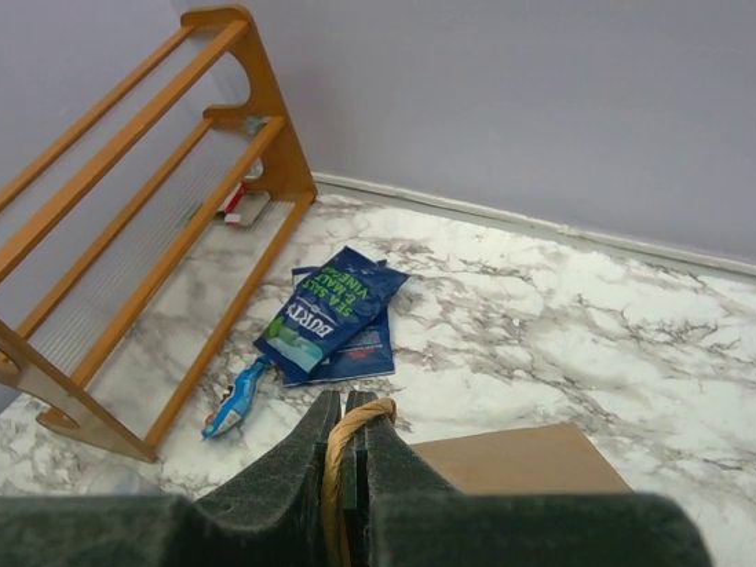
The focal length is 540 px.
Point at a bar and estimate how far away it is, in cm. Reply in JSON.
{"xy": [233, 399], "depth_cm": 62.1}
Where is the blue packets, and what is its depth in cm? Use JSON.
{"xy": [329, 310], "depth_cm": 67.5}
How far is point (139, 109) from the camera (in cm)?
61.5
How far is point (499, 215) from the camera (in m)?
0.765
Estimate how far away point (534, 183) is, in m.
0.711
